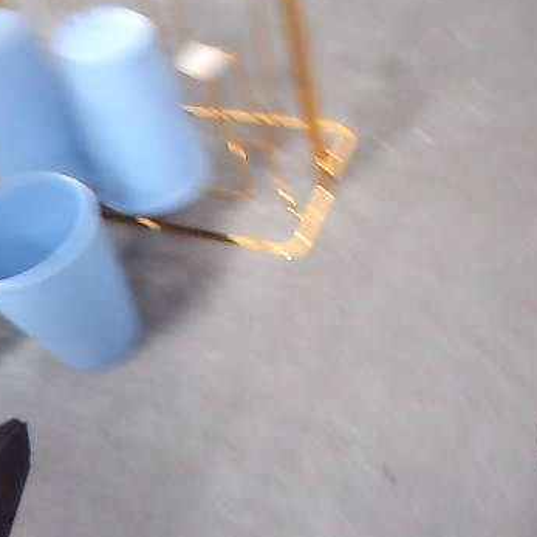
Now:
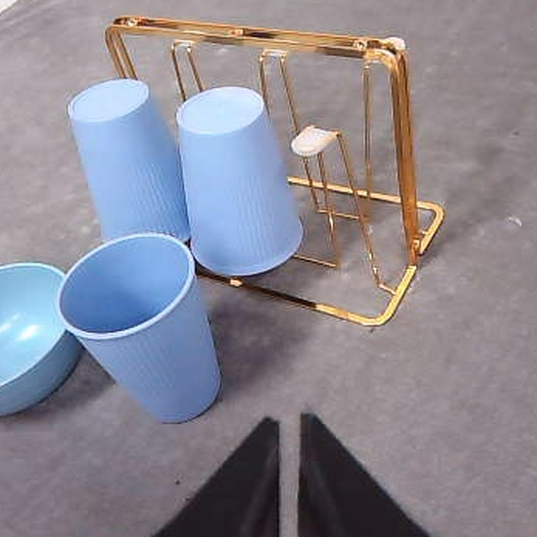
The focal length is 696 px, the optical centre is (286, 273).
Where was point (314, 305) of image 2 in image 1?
[226, 237]
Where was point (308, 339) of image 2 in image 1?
[224, 273]
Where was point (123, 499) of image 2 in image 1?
[48, 453]
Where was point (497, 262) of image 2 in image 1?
[408, 178]
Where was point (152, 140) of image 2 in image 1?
[36, 75]
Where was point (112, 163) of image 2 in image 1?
out of view
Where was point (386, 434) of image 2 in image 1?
[310, 359]
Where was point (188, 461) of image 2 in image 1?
[112, 409]
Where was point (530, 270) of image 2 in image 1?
[439, 183]
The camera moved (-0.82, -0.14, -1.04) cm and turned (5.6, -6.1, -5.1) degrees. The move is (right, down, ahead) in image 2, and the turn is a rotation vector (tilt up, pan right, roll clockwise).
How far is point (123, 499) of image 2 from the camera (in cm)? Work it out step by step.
Same point in image 1: (48, 453)
Lens distortion: small
With the camera's turn undone = (48, 453) rotated by (-5.6, 6.1, 5.1) degrees = (105, 502)
Disparity in x = 105 - 123 = -18 px
Pixels from centre = 105 - 286 = -181 px
Depth = (focal length × move right - pixels from centre × move ahead) / disparity = (696 × (-0.82) - (-181) × (-1.04)) / (-18) = (-570.72 - 188.24) / (-18) = -758.96 / (-18) = 42.2 cm
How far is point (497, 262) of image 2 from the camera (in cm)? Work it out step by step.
Same point in image 1: (408, 178)
Lens distortion: small
With the camera's turn undone = (408, 178) rotated by (-5.6, 6.1, 5.1) degrees = (490, 260)
Disparity in x = 490 - 497 = -7 px, too small to triangulate
Depth ≈ 49.8 cm
